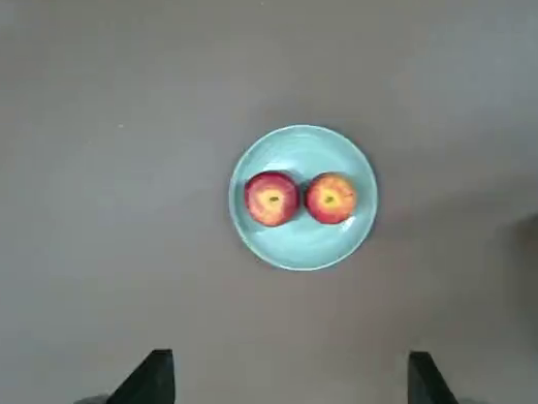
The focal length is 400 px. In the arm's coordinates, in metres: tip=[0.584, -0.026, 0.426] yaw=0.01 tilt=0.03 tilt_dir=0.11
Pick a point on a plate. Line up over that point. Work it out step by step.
Plate: pixel (305, 247)
Where the gripper would land: (305, 227)
Offset right in the picture ≈ -0.001 m
Offset up in the picture ≈ -0.028 m
Picture right, in the arm's axes = (cos(yaw), sin(yaw)) = (cos(0.01), sin(0.01)) = (1.000, 0.010)
Picture up, in the arm's axes = (-sin(yaw), cos(yaw)) = (-0.010, 1.000)
Move = offset right * picture right + offset up * picture up = -0.001 * (1.000, 0.010) + (-0.028) * (-0.010, 1.000) = (-0.001, -0.028) m
Target = tip + move = (0.584, -0.026) + (-0.001, -0.028) = (0.583, -0.054) m
Distance to move = sqrt((-0.001)^2 + (-0.028)^2) = 0.028 m
Lined up before the move (within 0.02 m)? 0.028 >= 0.02, so no
